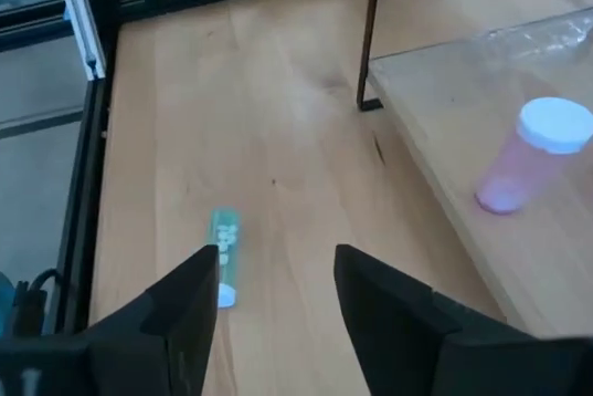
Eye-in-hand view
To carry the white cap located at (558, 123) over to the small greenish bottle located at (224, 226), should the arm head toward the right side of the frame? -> no
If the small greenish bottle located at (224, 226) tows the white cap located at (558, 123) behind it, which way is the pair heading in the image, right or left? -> left
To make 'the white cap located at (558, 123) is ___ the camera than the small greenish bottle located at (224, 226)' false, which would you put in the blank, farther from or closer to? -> farther from
